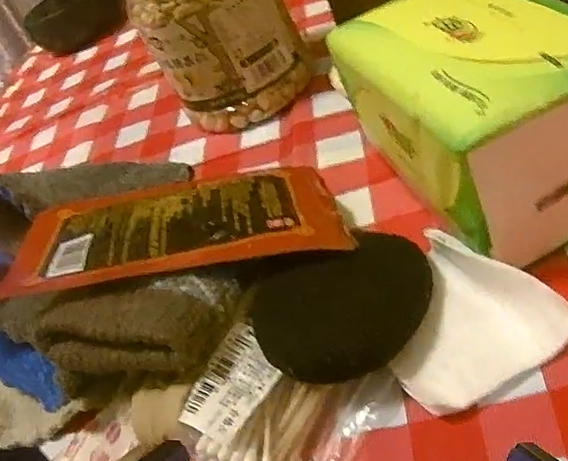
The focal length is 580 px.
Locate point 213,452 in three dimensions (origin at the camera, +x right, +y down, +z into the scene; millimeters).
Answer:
(-28, 82, 210)

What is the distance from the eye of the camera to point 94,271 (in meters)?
0.254

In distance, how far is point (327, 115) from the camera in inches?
14.77

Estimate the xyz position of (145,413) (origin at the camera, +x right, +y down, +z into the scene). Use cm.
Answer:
(-6.1, 7.7, 24.3)

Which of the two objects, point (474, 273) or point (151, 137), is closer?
point (474, 273)

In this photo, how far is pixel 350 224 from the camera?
11.75 inches

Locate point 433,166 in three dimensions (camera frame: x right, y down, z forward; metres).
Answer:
(0.058, -0.026, 0.227)

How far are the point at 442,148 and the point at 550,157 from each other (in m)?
0.042

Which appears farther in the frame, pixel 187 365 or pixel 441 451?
pixel 187 365

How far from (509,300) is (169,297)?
0.136 metres

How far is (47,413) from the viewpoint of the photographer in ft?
0.913

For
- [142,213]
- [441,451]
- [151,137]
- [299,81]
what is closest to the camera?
[441,451]

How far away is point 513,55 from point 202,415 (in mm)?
181

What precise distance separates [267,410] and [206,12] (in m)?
0.245

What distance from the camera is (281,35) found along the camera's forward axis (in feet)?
1.251

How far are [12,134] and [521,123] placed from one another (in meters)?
0.525

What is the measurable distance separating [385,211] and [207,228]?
3.54 inches

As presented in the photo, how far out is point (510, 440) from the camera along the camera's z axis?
0.191 meters

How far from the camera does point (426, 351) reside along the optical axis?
8.91 inches

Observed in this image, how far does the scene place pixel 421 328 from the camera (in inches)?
9.21

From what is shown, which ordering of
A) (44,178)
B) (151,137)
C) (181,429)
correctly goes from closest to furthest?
(181,429) → (44,178) → (151,137)

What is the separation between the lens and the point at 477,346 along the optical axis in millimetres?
221

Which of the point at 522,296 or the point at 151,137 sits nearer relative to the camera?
the point at 522,296
